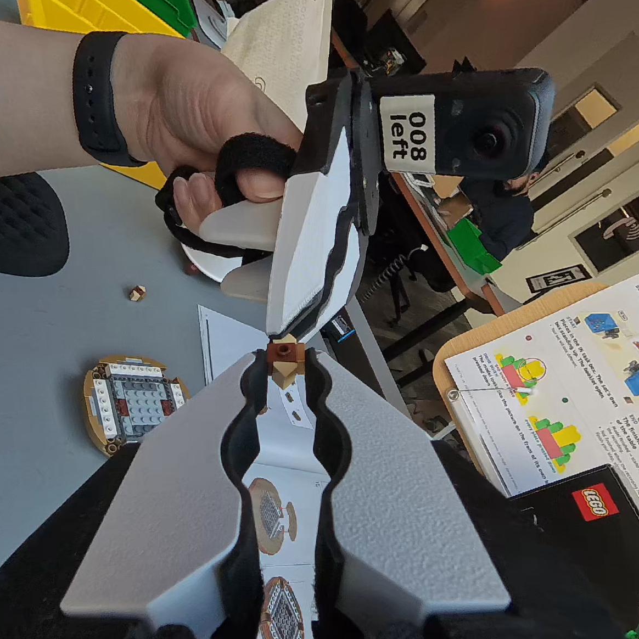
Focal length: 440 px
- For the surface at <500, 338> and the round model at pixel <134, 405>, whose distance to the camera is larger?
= surface at <500, 338>
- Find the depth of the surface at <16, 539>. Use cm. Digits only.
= 24.6
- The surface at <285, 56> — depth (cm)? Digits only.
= 63.4
